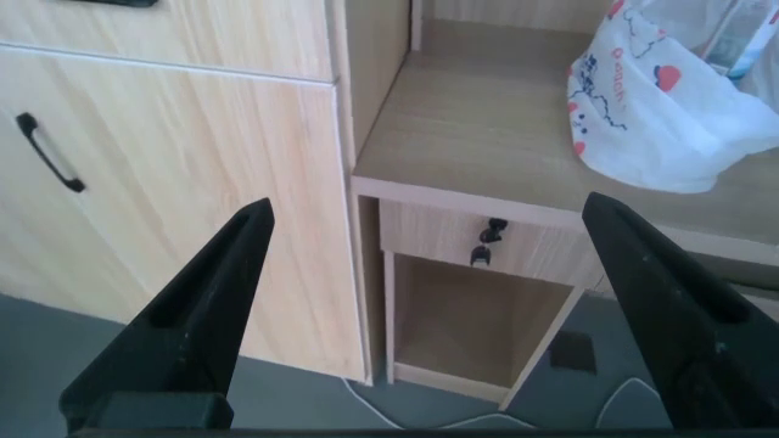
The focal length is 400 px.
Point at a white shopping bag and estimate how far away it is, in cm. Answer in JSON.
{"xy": [666, 125], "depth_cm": 39.5}
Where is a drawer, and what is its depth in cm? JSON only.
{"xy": [261, 37], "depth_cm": 37.0}
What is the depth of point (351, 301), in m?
0.693
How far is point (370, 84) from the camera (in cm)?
48.3
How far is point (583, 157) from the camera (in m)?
0.467
